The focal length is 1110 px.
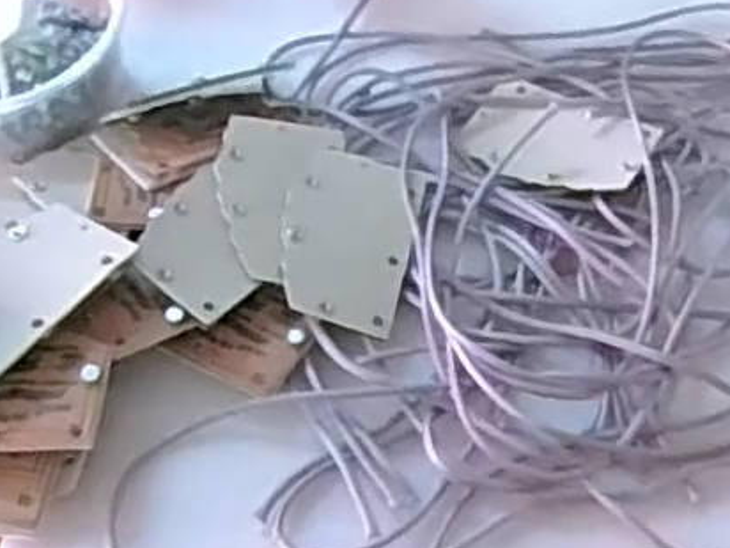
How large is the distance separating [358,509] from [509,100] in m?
0.224

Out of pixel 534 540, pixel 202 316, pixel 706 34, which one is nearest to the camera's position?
pixel 534 540

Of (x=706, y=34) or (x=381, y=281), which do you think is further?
(x=706, y=34)

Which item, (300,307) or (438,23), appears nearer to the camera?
(300,307)

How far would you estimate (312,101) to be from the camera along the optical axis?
1.762 feet

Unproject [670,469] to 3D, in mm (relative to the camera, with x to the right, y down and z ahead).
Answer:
(119, 76, 419)

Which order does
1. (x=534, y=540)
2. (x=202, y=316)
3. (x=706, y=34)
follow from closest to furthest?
(x=534, y=540), (x=202, y=316), (x=706, y=34)

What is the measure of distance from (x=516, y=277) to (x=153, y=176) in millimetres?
164

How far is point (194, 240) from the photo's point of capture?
46.4 cm

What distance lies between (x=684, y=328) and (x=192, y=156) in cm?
22.6

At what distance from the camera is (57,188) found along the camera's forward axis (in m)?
0.492

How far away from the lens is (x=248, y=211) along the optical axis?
1.561 ft

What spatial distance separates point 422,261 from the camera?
1.535 feet

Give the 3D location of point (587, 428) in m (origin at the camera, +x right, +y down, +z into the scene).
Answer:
(0.088, 0.061, 0.429)

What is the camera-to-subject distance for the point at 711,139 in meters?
0.515

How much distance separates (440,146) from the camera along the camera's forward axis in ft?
1.658

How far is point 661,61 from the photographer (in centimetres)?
55.2

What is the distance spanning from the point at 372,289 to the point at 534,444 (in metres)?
0.094

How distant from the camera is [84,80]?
521 mm

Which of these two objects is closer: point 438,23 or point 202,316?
point 202,316

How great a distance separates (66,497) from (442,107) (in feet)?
0.809

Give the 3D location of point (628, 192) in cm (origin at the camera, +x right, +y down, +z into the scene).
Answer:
(12.0, -3.7, 49.6)

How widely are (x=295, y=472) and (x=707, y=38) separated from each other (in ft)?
1.040
